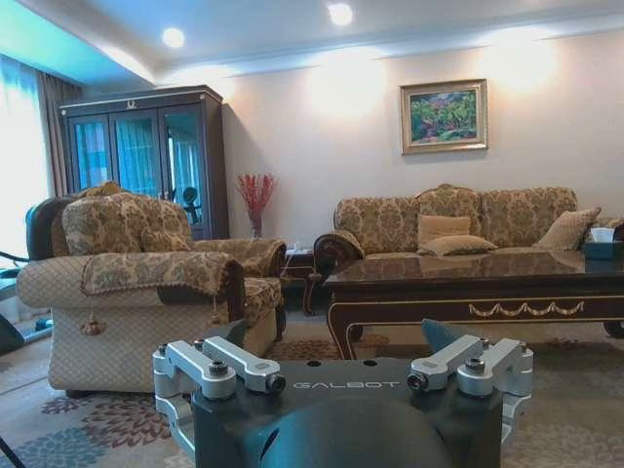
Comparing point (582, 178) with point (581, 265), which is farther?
point (582, 178)

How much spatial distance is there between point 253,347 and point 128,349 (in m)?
0.597

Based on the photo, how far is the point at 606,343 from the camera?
7.067 ft

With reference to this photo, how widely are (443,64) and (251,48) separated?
191.5 cm

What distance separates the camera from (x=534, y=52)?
11.584 ft

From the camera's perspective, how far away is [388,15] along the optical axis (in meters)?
3.410

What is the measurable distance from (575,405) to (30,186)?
449.1 centimetres

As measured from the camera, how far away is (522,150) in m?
3.585

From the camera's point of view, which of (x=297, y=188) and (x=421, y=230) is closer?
(x=421, y=230)

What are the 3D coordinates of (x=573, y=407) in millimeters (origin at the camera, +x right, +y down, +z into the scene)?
(1022, 662, 1501)

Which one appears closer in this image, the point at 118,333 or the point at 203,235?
the point at 118,333

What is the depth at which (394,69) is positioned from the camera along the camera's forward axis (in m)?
3.739

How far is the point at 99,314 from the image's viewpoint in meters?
1.699

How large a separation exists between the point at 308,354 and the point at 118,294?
44.49 inches

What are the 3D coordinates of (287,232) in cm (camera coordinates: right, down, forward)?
(-27.7, -6.7, 394.4)

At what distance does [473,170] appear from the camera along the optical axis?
12.030ft

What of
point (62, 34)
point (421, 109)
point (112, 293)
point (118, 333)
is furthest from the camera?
point (421, 109)

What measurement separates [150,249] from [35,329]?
184.1cm

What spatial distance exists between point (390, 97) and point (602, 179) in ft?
6.838

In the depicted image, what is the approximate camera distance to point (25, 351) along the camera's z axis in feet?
8.517

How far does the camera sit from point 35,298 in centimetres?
164.4

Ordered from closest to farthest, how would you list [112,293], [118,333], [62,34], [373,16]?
[112,293]
[118,333]
[62,34]
[373,16]

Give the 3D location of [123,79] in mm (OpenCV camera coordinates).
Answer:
(-1985, -1661, 3964)
